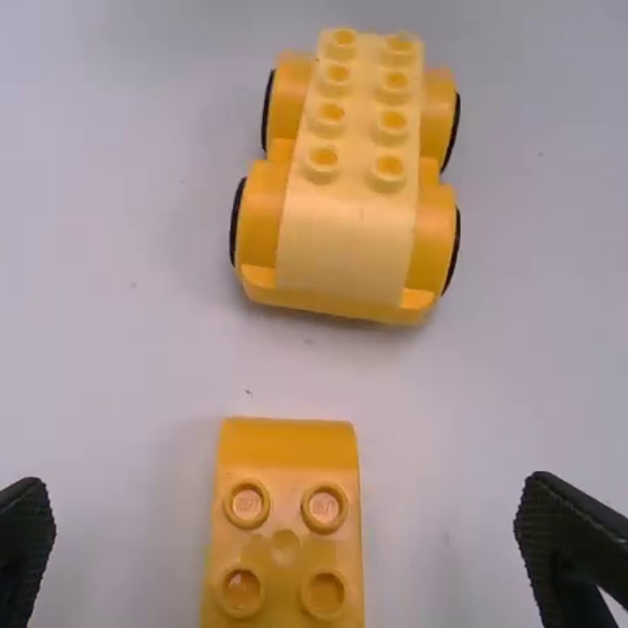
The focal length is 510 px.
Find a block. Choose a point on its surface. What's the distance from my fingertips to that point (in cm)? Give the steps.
Where the fingertips would meet: pixel (286, 504), depth ≈ 9.5 cm
Block: pixel (285, 552), depth ≈ 10.4 cm
Forward = object depth − fingertip depth = 10.4 − 9.5 = 0.9 cm
Right of the fingertips ≈ 0.0 cm
Down from the fingertips ≈ 1.4 cm
Distance = √(forward² + right² + down²) = √(0.9² + 0.0² + 1.4²) = 1.7 cm
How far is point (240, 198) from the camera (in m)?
0.144
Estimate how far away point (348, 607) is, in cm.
10.1
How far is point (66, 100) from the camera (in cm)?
19.6
